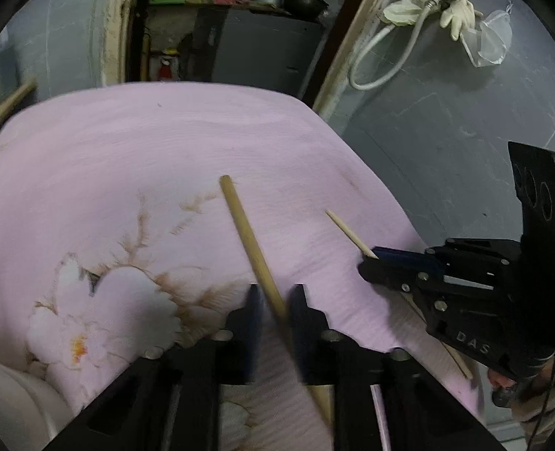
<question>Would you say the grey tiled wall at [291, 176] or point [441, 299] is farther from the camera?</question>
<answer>Not visible.</answer>
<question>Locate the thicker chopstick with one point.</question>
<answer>[247, 236]</answer>
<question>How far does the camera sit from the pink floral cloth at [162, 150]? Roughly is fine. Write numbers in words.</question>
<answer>Sixteen centimetres.</answer>
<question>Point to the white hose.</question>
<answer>[401, 62]</answer>
